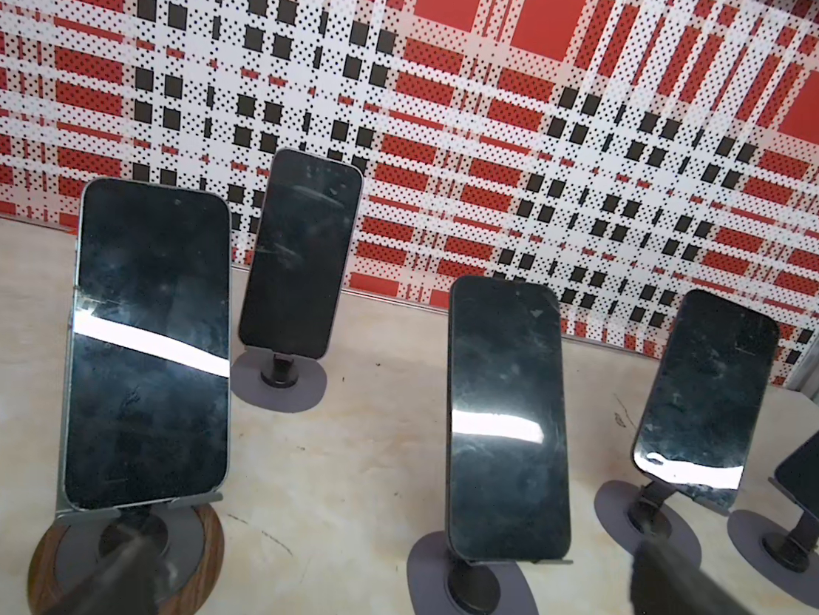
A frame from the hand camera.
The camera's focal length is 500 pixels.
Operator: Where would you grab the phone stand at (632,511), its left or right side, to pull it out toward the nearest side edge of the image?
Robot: right
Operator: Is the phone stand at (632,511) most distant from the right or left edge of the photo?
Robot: left
